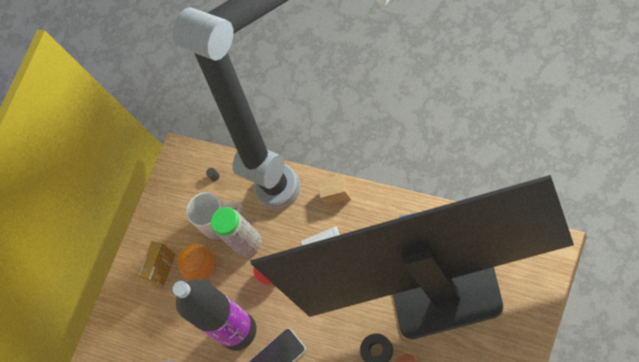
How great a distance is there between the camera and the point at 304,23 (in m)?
3.644

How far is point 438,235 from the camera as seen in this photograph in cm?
215.3

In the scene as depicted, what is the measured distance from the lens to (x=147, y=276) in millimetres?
2580

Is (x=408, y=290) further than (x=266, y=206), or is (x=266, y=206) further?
(x=266, y=206)

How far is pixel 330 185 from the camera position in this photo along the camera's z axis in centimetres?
255.9

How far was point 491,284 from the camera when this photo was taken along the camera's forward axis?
2399 mm

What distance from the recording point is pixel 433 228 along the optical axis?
2.118 meters

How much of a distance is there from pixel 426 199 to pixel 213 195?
0.473m

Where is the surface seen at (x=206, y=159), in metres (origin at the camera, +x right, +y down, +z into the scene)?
(-0.267, -0.051, 2.741)

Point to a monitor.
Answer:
[426,259]

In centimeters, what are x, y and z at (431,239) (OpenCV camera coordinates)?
(20.8, 10.8, 216.3)

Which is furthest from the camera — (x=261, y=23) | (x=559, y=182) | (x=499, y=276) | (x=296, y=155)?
(x=261, y=23)

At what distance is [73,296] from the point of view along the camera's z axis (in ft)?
9.067

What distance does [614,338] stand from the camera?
297.4cm

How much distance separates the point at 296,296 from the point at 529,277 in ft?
1.589

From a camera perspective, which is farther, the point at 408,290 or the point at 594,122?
the point at 594,122

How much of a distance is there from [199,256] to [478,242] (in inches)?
26.32

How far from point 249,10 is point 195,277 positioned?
0.668m

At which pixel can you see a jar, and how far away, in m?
[236, 231], 2.491 m
